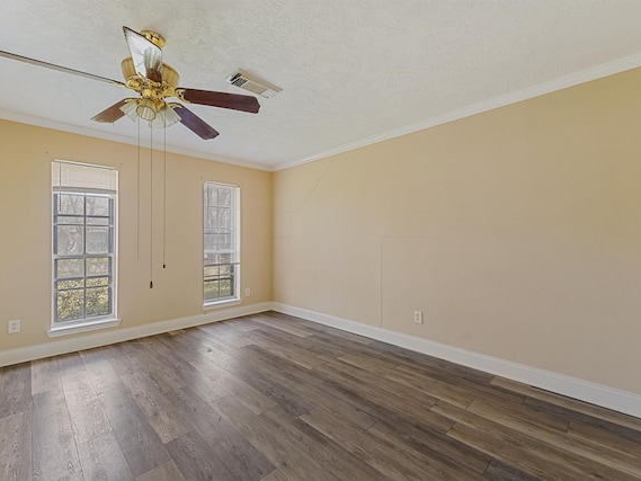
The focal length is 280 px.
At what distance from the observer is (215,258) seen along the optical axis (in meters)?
4.65

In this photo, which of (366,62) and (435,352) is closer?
(366,62)

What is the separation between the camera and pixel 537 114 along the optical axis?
8.07 feet

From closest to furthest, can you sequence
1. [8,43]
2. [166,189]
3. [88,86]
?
1. [8,43]
2. [88,86]
3. [166,189]

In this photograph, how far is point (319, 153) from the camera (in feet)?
14.2

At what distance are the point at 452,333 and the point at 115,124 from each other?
14.4 feet

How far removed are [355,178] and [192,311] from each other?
311cm

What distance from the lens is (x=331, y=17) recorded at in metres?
1.69

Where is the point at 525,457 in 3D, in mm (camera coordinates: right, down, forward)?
(1212, 1286, 1666)

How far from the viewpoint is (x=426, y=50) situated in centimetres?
197

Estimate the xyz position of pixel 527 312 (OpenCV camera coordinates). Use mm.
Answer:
(1843, 642, 2506)

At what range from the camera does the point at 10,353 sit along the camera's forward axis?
2.93 m

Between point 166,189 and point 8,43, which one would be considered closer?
point 8,43

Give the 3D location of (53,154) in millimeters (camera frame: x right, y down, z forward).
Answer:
(-3014, -965, 3192)

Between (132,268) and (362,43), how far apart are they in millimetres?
3716

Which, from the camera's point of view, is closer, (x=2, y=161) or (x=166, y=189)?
(x=2, y=161)

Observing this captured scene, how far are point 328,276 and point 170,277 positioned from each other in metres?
2.28

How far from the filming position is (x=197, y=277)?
4.35 meters

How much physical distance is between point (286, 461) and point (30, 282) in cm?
336

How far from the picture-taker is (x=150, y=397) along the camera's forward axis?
2.30 m

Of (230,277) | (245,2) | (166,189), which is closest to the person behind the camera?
(245,2)

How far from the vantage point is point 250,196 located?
194 inches

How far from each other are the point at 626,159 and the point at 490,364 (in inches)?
78.6
